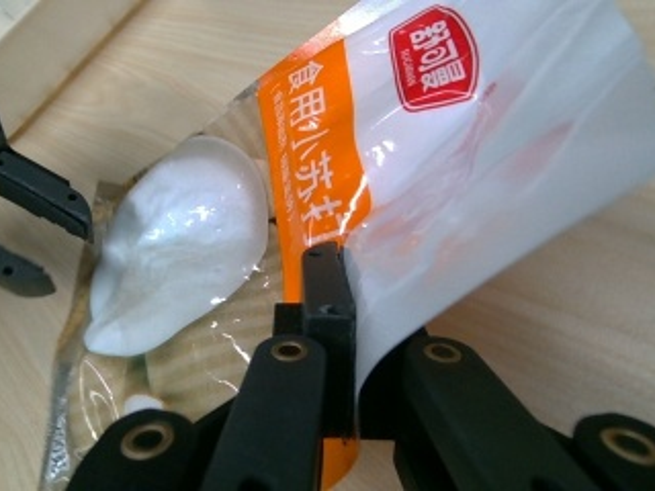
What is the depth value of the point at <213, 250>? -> 0.147 m
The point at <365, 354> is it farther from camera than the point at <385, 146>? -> no
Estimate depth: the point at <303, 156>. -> 0.129 m
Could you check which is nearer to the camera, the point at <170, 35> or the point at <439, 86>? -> the point at <439, 86>
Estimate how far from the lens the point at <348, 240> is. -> 0.105 m
